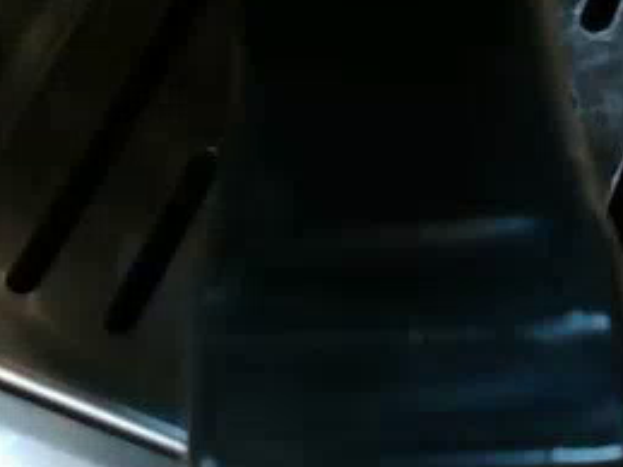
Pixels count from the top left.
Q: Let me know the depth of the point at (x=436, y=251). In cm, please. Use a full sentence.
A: The point at (x=436, y=251) is at a depth of 9.9 cm.
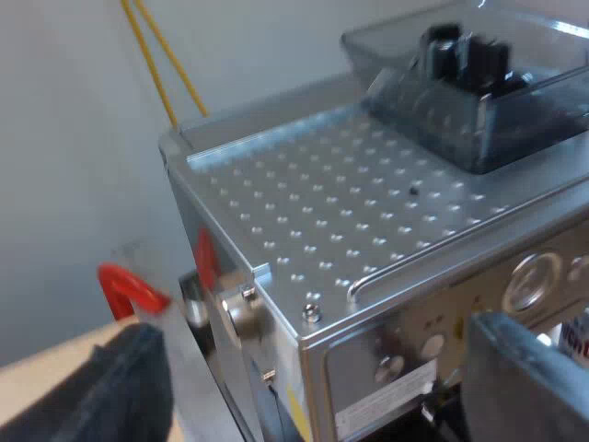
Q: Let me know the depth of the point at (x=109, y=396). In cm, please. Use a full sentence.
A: The point at (x=109, y=396) is at a depth of 8.9 cm.
